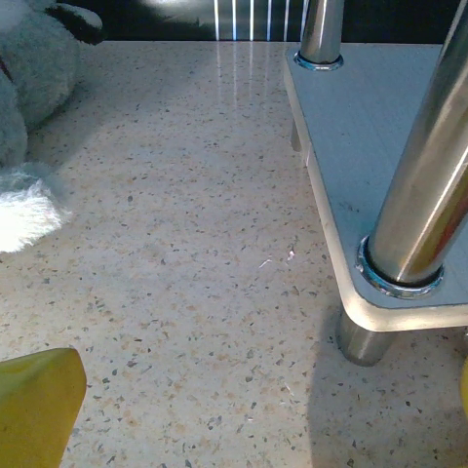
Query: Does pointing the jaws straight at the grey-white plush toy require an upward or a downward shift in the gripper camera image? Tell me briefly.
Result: Shift up.
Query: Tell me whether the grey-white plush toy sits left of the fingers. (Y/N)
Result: Y
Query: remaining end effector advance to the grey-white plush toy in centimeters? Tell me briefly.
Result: Roughly 19 cm ahead of the tips.
